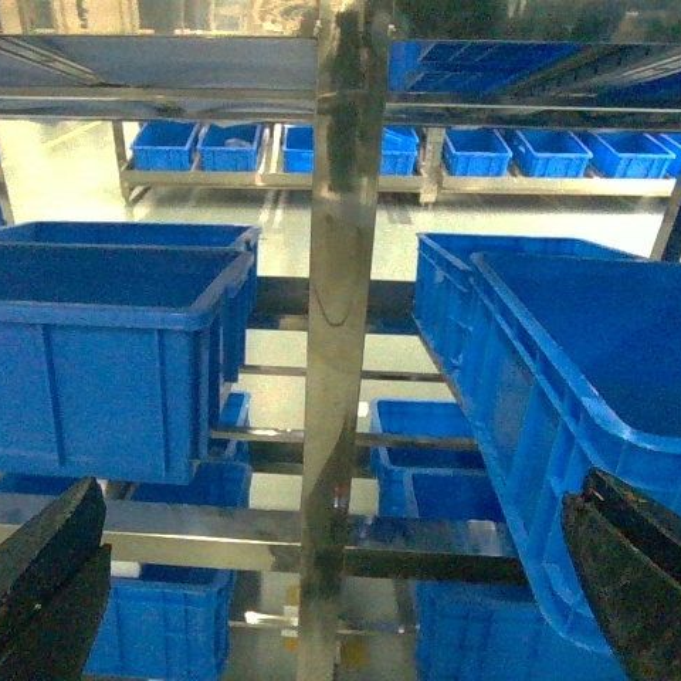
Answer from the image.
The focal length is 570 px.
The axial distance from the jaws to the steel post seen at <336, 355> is 0.256 m.
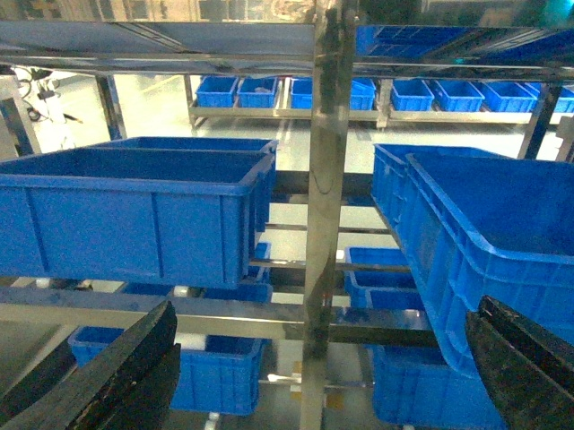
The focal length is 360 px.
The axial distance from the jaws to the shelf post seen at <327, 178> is 0.298 m.
